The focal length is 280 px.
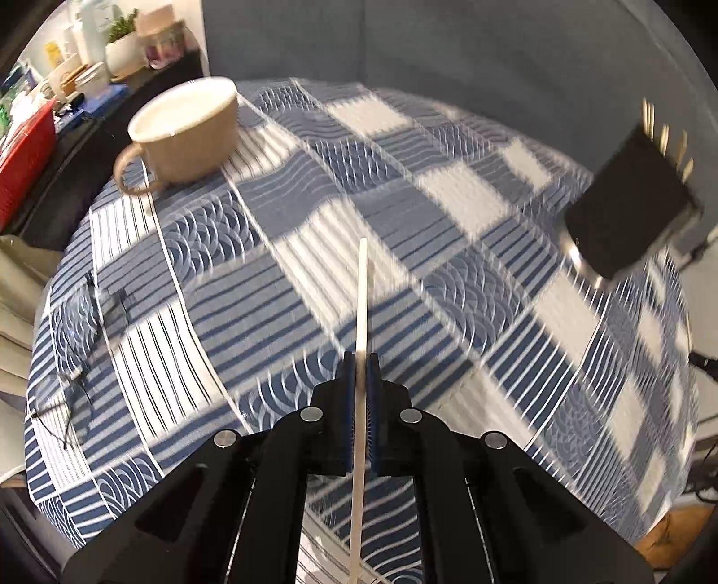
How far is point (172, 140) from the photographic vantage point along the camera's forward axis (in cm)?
14.7

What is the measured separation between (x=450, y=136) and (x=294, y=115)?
0.182 m

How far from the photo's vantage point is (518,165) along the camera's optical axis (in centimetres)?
27.8

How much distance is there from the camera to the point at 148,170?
7.94 inches

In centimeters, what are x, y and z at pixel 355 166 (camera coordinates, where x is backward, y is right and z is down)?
(-22.9, -0.2, -11.3)

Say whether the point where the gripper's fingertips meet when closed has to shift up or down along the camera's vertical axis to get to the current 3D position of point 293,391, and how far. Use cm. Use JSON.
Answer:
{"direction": "down", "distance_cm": 2.2}

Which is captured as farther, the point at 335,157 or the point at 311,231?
the point at 335,157

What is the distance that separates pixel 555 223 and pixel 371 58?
30.3 centimetres

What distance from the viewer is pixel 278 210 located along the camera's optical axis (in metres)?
0.198

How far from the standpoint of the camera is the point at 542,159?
0.988 ft

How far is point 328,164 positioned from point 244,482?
235 millimetres

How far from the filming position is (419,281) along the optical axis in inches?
7.42

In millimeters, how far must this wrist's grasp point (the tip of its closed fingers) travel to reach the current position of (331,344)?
35

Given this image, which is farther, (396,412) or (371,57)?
(371,57)

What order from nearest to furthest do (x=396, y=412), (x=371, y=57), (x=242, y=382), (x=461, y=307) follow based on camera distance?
1. (x=396, y=412)
2. (x=242, y=382)
3. (x=461, y=307)
4. (x=371, y=57)

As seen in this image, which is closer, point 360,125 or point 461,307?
point 461,307

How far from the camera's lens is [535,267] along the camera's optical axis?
21.2 cm

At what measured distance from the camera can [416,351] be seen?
0.167 m

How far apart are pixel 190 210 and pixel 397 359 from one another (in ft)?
0.643

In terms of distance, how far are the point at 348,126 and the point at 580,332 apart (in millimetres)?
310

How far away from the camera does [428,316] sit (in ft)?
0.586

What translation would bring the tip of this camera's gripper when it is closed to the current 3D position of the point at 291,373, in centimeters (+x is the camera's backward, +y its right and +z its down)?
(-2.2, -3.8, 1.2)

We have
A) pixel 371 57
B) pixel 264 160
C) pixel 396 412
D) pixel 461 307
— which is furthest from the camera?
pixel 371 57

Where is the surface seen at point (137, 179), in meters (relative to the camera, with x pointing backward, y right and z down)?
(-0.196, -0.224, -0.115)

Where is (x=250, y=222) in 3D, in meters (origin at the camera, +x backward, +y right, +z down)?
(-0.191, -0.080, -0.052)

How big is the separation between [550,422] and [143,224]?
367 millimetres

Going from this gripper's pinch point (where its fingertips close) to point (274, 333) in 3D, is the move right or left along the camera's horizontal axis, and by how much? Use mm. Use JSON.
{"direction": "left", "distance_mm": 50}
